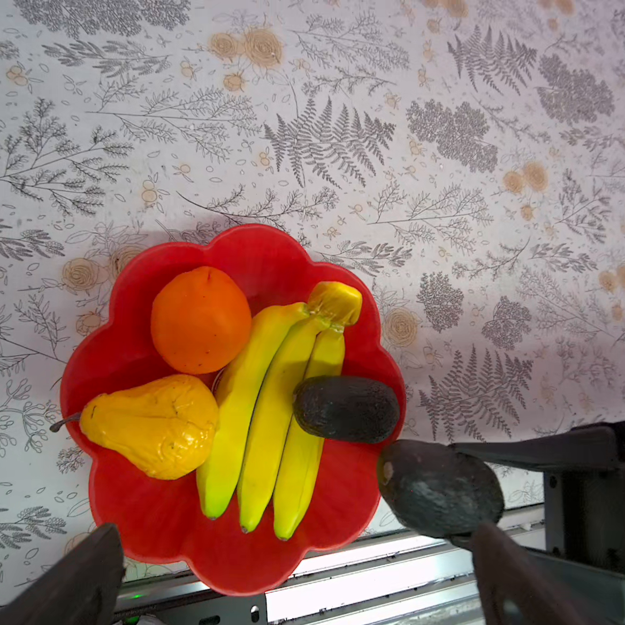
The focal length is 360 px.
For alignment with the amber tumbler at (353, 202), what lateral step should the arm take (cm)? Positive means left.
not in the image
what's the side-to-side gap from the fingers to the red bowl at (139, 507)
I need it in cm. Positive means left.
10.7
